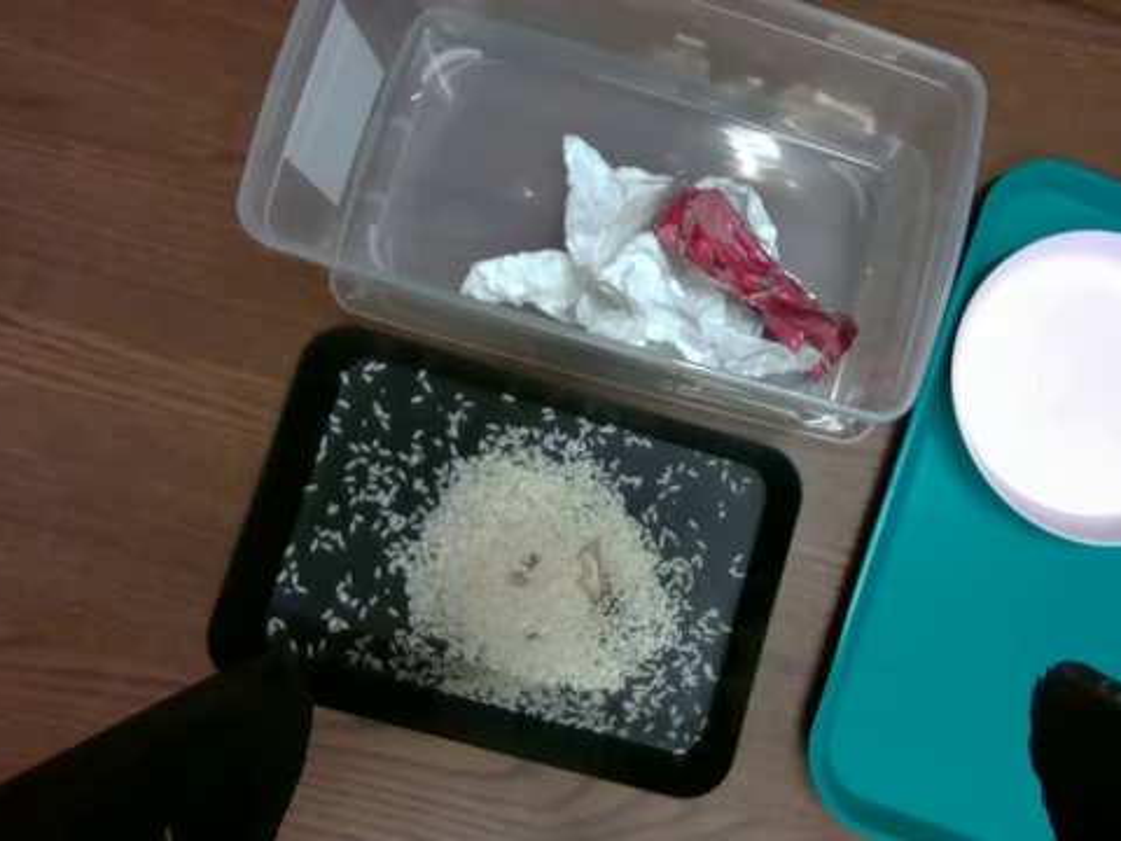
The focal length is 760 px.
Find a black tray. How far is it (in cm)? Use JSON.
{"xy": [353, 690], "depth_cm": 40.7}
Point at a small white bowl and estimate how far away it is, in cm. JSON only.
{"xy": [1101, 360], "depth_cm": 46.5}
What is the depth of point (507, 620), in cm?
41.8
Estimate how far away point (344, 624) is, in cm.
41.0
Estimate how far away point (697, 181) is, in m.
0.452
